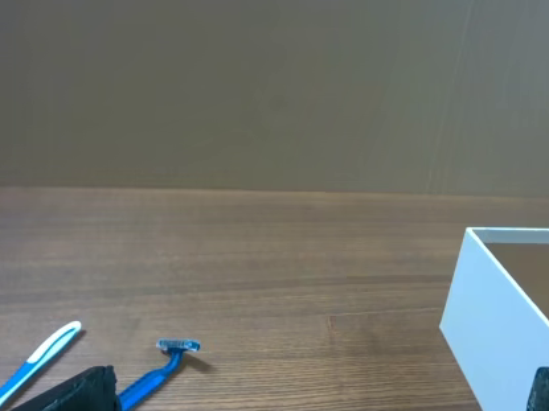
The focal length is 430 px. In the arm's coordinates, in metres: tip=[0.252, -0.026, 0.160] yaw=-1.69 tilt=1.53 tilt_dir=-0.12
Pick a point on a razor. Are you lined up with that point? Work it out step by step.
Razor: pixel (158, 375)
Going straight down, the gripper lands: below the image
Offset right in the image ≈ -0.107 m
Offset up in the image ≈ 0.156 m
Image right, in the arm's axes = (cos(yaw), sin(yaw)) = (cos(-1.69), sin(-1.69)) = (-0.119, -0.993)
Image up, in the arm's axes = (-sin(yaw), cos(yaw)) = (0.993, -0.119)
Move = offset right * image right + offset up * image up = -0.107 * (-0.119, -0.993) + 0.156 * (0.993, -0.119) = (0.168, 0.088) m
Goal = tip + move = (0.252, -0.026) + (0.168, 0.088) = (0.420, 0.062) m
Length of the move = sqrt(0.168^2 + 0.088^2) = 0.190 m
Lined up (within 0.02 m)? 0.190 >= 0.02, so no
